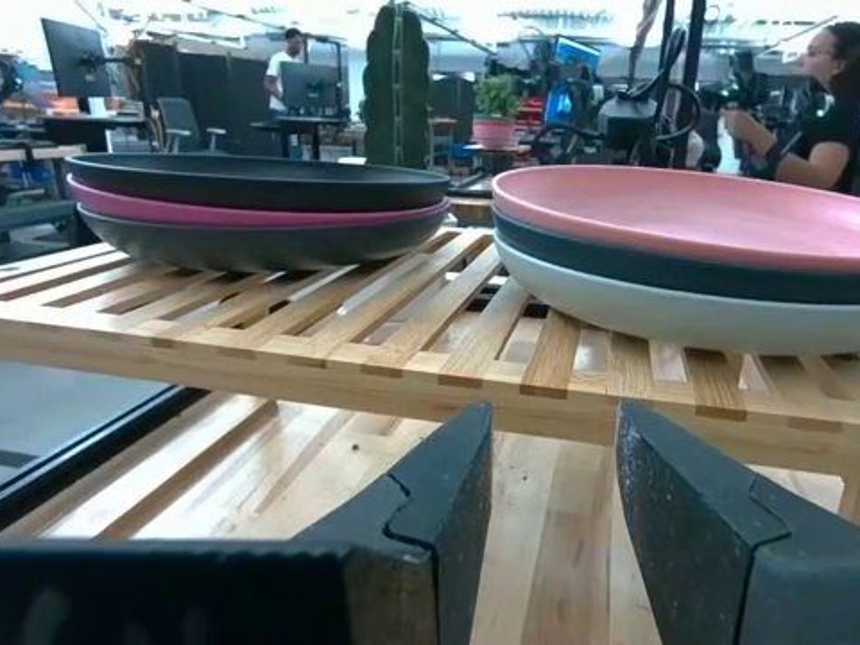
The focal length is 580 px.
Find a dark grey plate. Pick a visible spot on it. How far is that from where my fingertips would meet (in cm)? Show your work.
Where the fingertips would meet: pixel (563, 429), depth ≈ 11.0 cm
Dark grey plate: pixel (189, 248), depth ≈ 22.5 cm
Ahead = object depth - fingertip depth = 22.5 - 11.0 = 11.5 cm
Right of the fingertips ≈ -13.5 cm
Down from the fingertips ≈ -5.0 cm
Straight-line distance = √(ahead² + right² + down²) = √(11.5² + (-13.5)² + (-5.0)²) = 18.4 cm
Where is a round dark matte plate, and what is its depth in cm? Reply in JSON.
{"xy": [228, 181], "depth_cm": 21.8}
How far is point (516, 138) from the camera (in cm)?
230.6
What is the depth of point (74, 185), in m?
0.22
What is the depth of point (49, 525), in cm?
35.4
